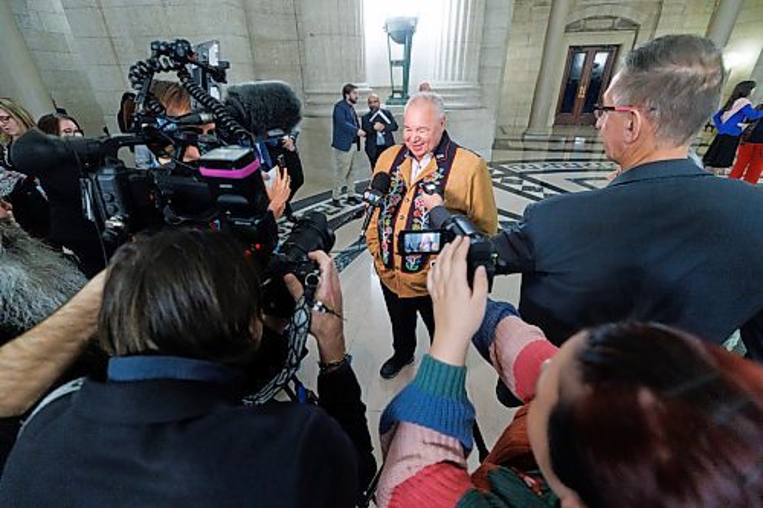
**The man in tan jacket at (412, 211): how long? Tell me briefly.**
Somewhere around 158 cm.

**I'd like to know the width of the man in tan jacket at (412, 211). Tell me briefly.**
66 cm, roughly.

**So how far away from us is the patterned scarf in this picture? Tell me briefly.**
Around 234 cm.

